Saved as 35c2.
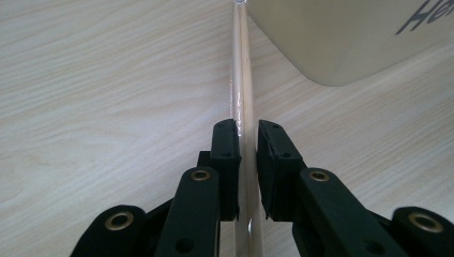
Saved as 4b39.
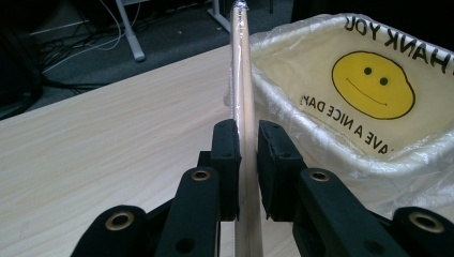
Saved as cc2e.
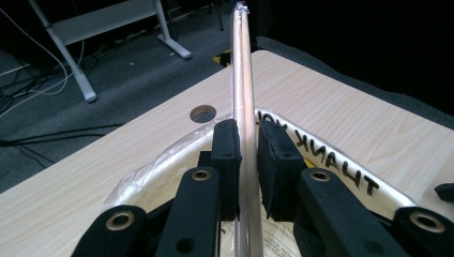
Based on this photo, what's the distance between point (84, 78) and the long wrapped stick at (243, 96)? around 1829 millimeters
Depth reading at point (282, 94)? around 449 millimeters
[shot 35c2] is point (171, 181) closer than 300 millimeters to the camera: yes
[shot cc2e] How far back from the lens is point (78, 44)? around 1713 millimeters
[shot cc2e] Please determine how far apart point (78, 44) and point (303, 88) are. around 1854 millimeters
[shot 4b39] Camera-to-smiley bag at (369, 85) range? around 253 millimeters
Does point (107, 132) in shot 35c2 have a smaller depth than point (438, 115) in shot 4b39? yes
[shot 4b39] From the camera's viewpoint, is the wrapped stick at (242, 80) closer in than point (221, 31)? yes
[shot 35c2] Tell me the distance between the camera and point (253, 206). around 90 millimeters
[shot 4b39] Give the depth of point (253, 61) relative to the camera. around 217 millimeters
